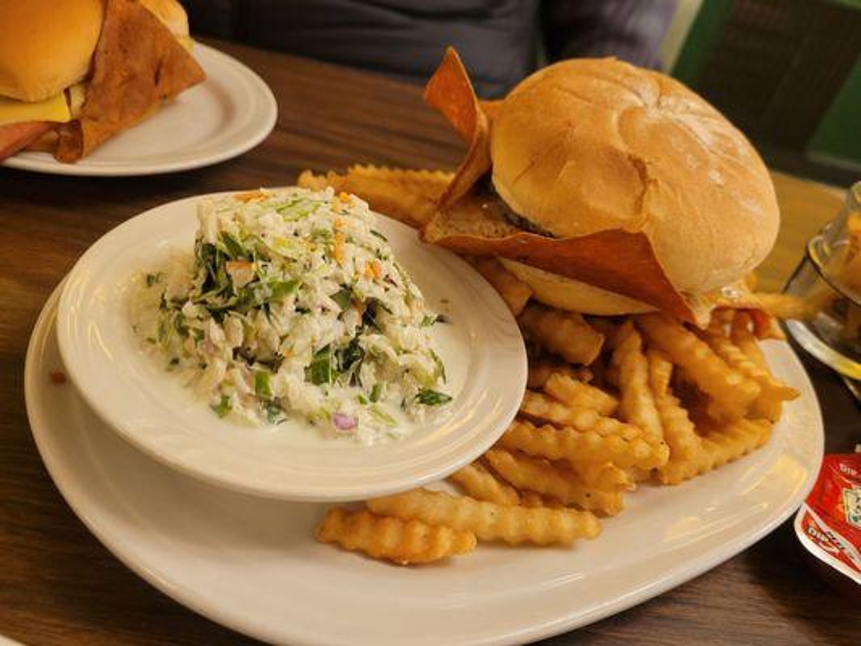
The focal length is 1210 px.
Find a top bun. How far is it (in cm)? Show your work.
Pixel: (634, 168)
Edge pixels: (501, 107), (776, 236)
Size in the image = √((776 − 501)² + (236 − 107)²) = 304 px
Actual size ≈ 12.1 cm
Depth = focal length × actual size ÷ size in the image = 1210 × 12.1 ÷ 304 = 48.2 cm
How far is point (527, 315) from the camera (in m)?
0.490
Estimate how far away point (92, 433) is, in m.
0.397
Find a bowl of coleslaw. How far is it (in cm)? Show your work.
Pixel: (291, 346)
Edge pixels: (58, 307), (524, 385)
Size in the image = √((524 − 58)² + (385 − 307)²) = 472 px
Actual size ≈ 15.6 cm
Depth = focal length × actual size ÷ size in the image = 1210 × 15.6 ÷ 472 = 40.0 cm
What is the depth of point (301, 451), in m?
0.378
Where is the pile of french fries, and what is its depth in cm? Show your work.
Pixel: (572, 414)
Edge pixels: (320, 525), (766, 370)
Size in the image = √((766 − 320)² + (525 − 370)²) = 472 px
Actual size ≈ 17.8 cm
Depth = focal length × actual size ÷ size in the image = 1210 × 17.8 ÷ 472 = 45.6 cm
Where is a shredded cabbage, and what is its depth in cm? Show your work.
Pixel: (294, 317)
Edge pixels: (155, 268), (443, 375)
Size in the image = √((443 − 155)² + (375 − 268)²) = 307 px
Actual size ≈ 10.2 cm
Depth = focal length × actual size ÷ size in the image = 1210 × 10.2 ÷ 307 = 40.2 cm
